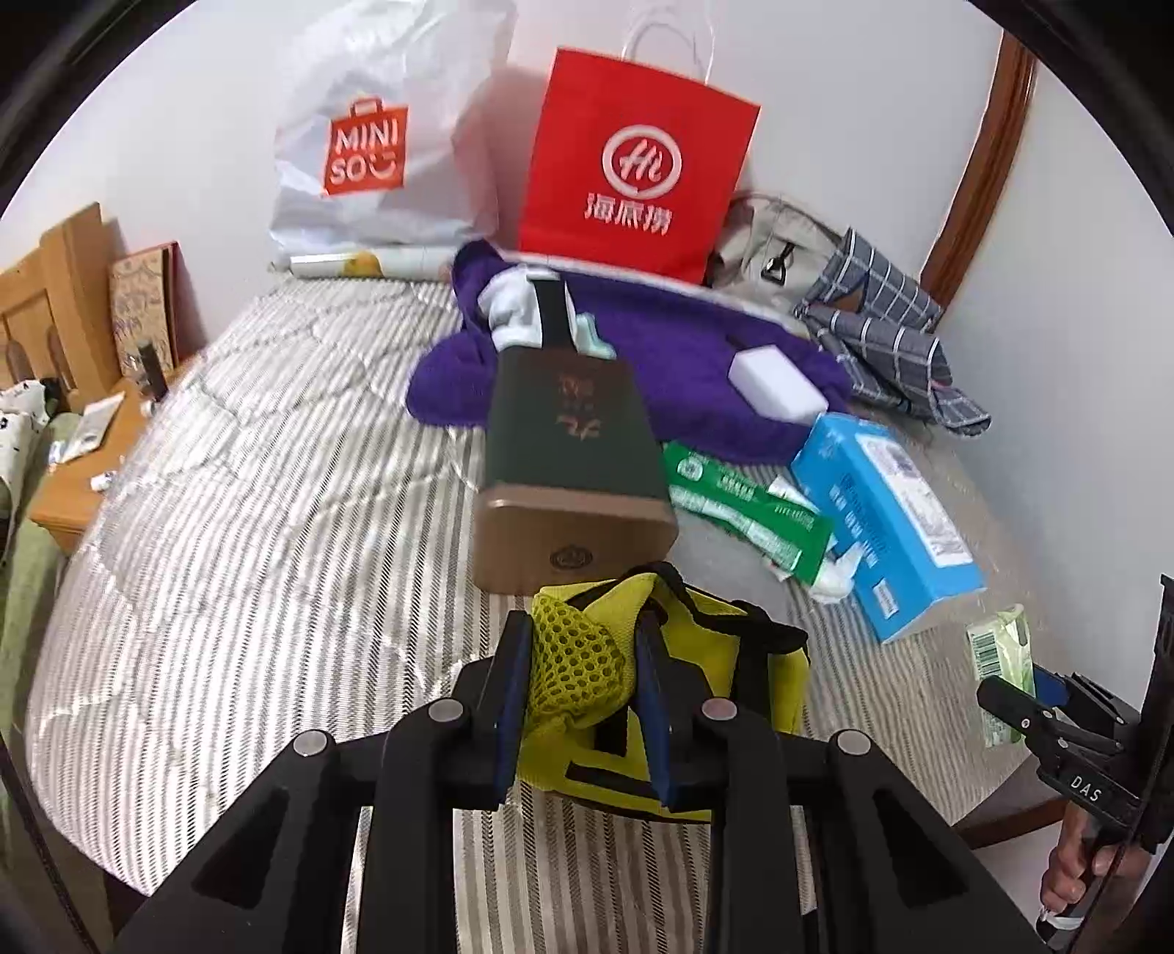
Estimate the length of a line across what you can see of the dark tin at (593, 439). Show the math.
Physical size ~ 7.6 cm
Opposite edges: (484, 434), (656, 442)
Size in pixels = sqrt((656 - 484)**2 + (442 - 434)**2) = 172 px
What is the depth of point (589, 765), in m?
0.100
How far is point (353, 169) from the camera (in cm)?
29.8
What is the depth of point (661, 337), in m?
0.410
